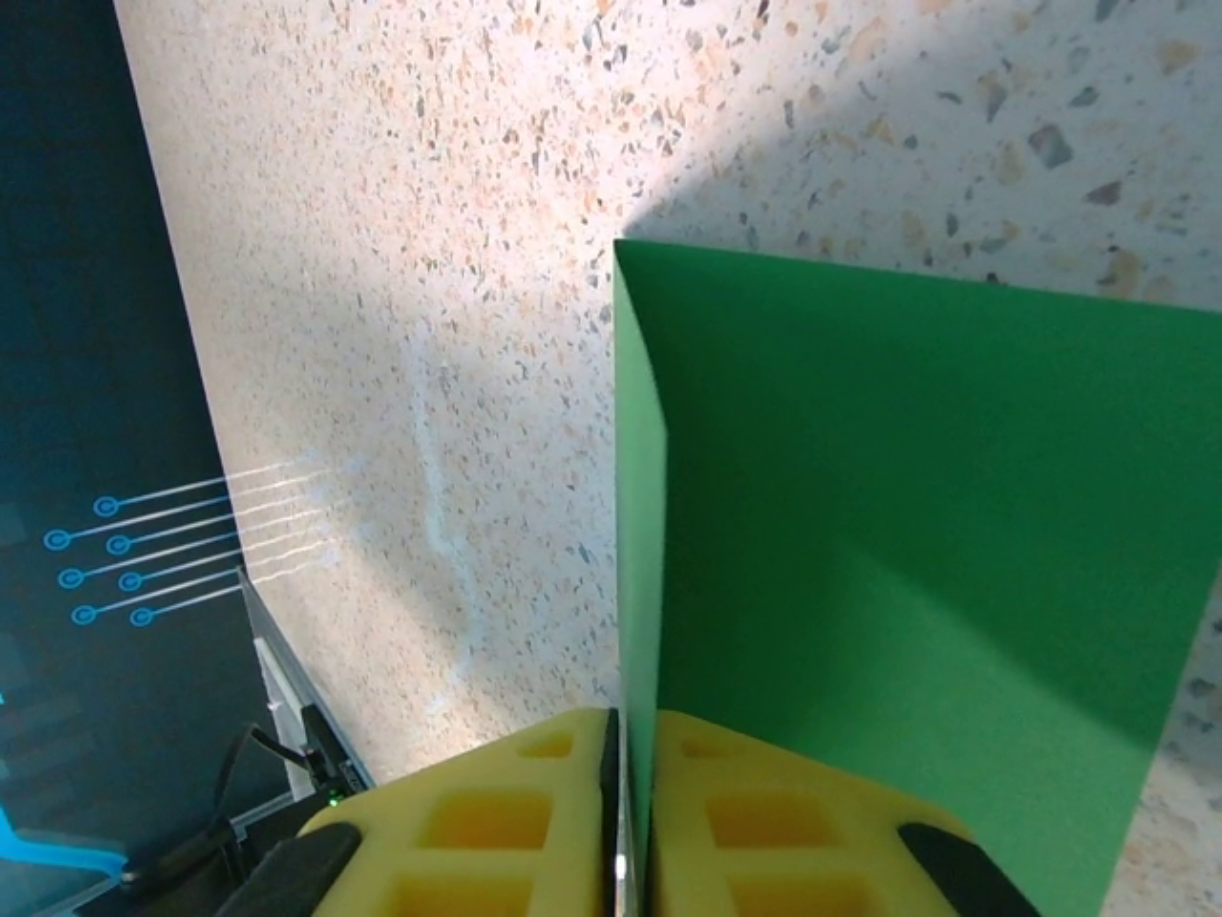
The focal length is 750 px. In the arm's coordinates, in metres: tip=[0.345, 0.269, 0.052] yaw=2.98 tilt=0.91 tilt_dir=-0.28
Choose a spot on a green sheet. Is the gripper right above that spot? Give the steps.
Green sheet: pixel (930, 562)
Where the gripper would land: (809, 641)
Error right in the image ≈ 0.015 m
Error up in the image ≈ 0.018 m
Image right, in the arm's axes = (cos(yaw), sin(yaw)) = (cos(2.98), sin(2.98)) = (-0.987, 0.161)
Image up, in the arm's axes = (-sin(yaw), cos(yaw)) = (-0.161, -0.987)
Move = error right * image right + error up * image up = 0.015 * (-0.987, 0.161) + 0.018 * (-0.161, -0.987) = (-0.018, -0.015) m
Target = tip + move = (0.345, 0.269) + (-0.018, -0.015) = (0.327, 0.254) m
Length of the move = sqrt((-0.018)^2 + (-0.015)^2) = 0.023 m
Lined up (within 0.02 m)? 0.023 >= 0.02, so no
